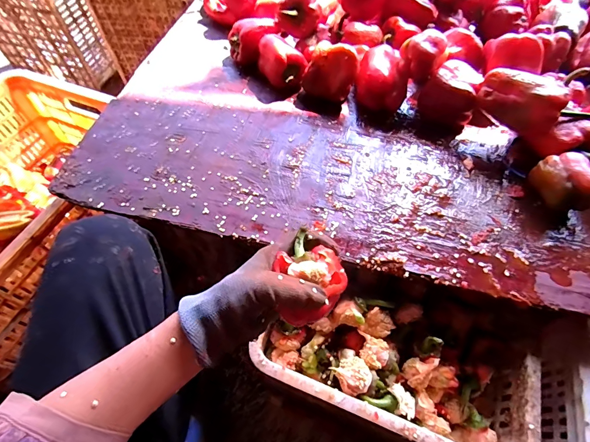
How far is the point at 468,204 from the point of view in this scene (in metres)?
0.485

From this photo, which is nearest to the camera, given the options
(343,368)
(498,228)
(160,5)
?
(343,368)

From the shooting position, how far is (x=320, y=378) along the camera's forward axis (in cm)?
45.0

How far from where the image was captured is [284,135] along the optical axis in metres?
0.547

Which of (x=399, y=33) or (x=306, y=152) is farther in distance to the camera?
(x=399, y=33)

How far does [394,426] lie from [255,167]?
14.94 inches

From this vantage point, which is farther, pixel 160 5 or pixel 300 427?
pixel 160 5

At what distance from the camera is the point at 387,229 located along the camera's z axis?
460 millimetres

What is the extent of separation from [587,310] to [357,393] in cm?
29.4

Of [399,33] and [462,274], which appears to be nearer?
[462,274]

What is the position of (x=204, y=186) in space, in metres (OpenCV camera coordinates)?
(-0.131, -0.050, 0.491)

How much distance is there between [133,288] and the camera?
0.373 m

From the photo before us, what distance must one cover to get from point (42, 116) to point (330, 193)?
0.748 meters

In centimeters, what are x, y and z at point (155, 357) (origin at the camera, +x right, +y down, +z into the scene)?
(-11.8, 11.7, 29.0)

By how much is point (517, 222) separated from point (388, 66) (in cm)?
31.0

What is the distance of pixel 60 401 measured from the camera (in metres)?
0.272

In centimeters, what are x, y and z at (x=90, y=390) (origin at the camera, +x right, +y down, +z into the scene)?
(-16.7, 13.8, 27.8)

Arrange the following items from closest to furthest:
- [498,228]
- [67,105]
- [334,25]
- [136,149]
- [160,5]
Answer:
[498,228] < [136,149] < [334,25] < [67,105] < [160,5]

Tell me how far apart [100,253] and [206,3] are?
60.7cm

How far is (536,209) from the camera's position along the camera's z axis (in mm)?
479

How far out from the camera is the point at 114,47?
1024 millimetres

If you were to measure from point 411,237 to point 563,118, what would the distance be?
11.07 inches

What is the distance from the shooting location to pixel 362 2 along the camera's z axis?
616 mm
